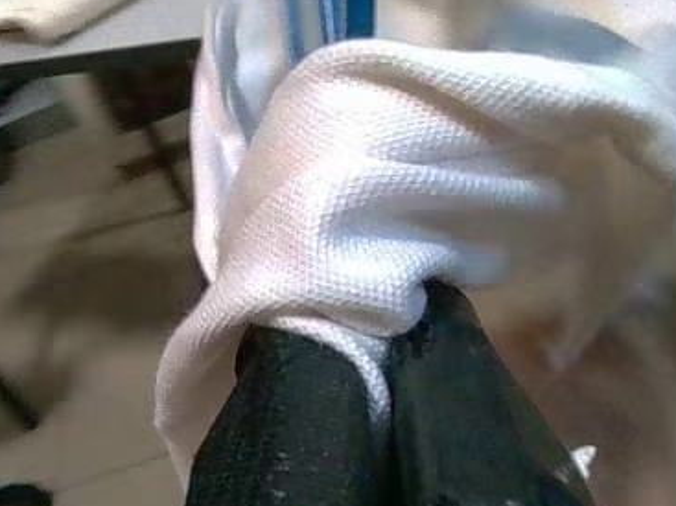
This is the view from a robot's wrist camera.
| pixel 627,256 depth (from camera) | 11 cm |
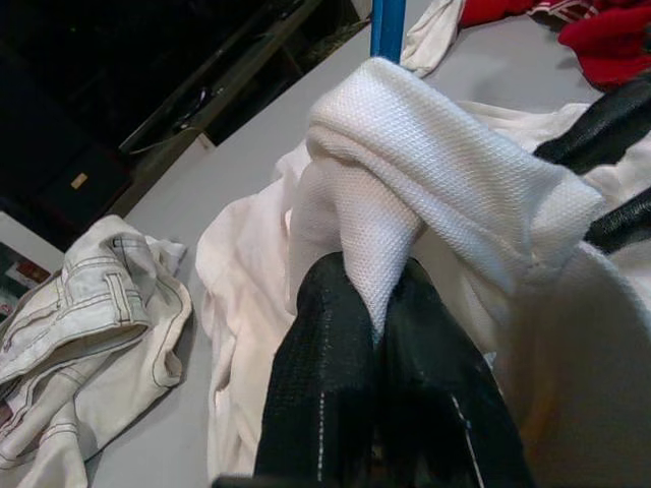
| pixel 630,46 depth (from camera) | 29 cm |
